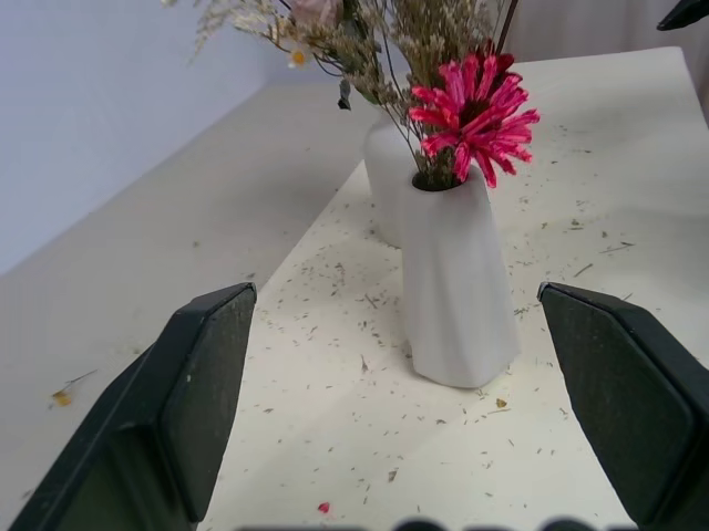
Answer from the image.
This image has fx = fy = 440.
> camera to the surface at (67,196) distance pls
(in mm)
Roughly 638 mm
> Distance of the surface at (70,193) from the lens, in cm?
Roughly 64.2 cm
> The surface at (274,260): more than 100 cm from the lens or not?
No
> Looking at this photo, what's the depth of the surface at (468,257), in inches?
Roughly 9.1 in
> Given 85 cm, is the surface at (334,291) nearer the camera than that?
Yes
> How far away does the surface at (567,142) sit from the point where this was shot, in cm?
Roughly 49.6 cm
